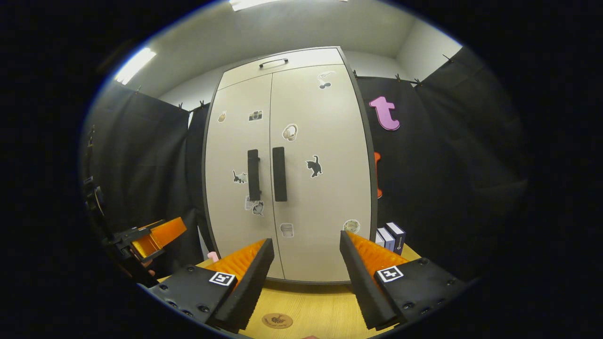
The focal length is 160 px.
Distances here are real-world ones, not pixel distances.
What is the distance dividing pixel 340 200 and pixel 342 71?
447mm

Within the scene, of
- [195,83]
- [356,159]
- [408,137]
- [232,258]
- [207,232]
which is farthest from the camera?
[195,83]

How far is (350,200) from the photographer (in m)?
0.35

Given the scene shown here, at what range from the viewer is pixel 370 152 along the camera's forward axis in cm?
34.4

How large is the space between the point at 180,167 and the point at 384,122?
1.46 meters

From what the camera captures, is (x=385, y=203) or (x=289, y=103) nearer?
(x=289, y=103)

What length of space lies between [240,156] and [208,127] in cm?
20.8

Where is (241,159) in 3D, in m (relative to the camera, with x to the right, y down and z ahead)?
(-0.172, -0.045, 0.404)

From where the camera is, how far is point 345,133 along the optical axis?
1.166 ft

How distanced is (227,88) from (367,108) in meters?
0.81

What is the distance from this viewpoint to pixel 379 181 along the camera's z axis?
2.590 feet

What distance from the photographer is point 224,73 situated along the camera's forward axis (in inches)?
18.43

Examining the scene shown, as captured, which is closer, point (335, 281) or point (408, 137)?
point (335, 281)

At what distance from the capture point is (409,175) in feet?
2.44

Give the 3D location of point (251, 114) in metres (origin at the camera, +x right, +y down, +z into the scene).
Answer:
(-0.152, -0.201, 0.407)

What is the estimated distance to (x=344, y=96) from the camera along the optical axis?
14.22 inches

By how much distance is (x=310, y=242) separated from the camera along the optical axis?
1.177ft

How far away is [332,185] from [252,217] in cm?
24.1

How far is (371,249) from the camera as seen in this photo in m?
0.10

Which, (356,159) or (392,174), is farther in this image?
(392,174)

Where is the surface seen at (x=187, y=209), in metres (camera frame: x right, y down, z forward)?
(-0.883, 0.316, 0.888)

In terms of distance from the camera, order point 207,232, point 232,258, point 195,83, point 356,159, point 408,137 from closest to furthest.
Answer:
1. point 232,258
2. point 356,159
3. point 408,137
4. point 207,232
5. point 195,83

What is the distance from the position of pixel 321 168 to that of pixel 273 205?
164 mm
